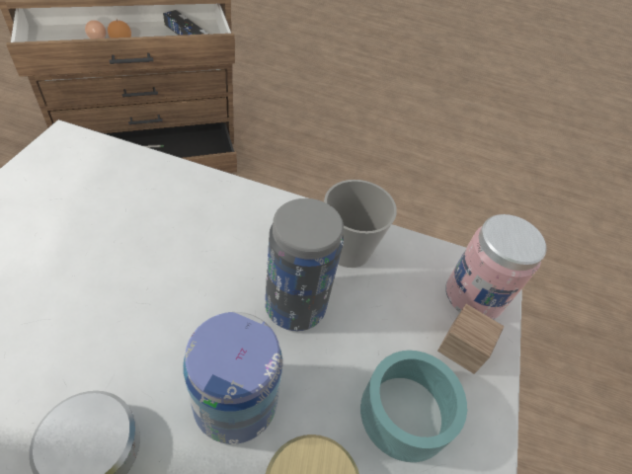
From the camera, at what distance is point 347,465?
1.342 feet

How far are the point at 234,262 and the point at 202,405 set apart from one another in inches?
9.03

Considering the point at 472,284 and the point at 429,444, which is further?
the point at 472,284

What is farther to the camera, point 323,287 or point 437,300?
point 437,300

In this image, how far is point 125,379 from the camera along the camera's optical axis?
472 millimetres

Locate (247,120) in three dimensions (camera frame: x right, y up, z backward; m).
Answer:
(-0.291, 0.492, -1.973)

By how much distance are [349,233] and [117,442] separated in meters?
0.305

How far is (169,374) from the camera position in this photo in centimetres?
48.1

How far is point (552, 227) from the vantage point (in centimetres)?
177.5

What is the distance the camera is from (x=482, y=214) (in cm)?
177.6

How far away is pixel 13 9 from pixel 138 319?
1.288 metres

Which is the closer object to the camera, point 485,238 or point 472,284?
point 485,238

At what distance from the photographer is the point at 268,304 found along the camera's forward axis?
51.7 cm

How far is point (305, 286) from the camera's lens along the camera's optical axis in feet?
1.489

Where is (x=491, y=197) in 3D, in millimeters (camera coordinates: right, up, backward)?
(694, 154, -1842)

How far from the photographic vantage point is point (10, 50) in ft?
3.881

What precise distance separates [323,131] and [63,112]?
0.975m
